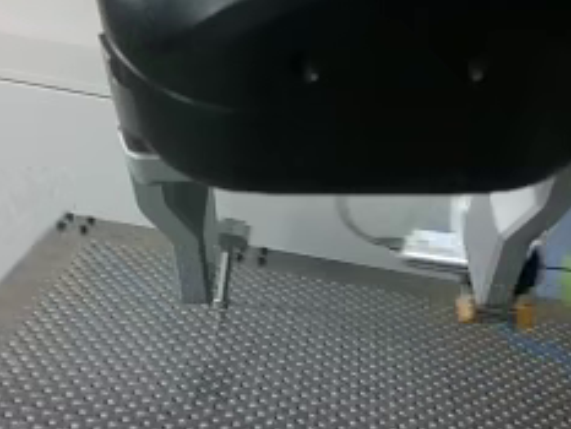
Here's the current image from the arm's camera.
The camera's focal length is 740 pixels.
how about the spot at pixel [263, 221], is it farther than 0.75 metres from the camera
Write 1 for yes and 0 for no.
1

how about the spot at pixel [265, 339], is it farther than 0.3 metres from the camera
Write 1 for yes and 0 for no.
1

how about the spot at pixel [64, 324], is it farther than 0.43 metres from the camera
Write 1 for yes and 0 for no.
1

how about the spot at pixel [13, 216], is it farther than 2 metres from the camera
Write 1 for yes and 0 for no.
0

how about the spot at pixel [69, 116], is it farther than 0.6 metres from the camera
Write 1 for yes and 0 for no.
1

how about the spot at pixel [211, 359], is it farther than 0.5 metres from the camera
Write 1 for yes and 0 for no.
1

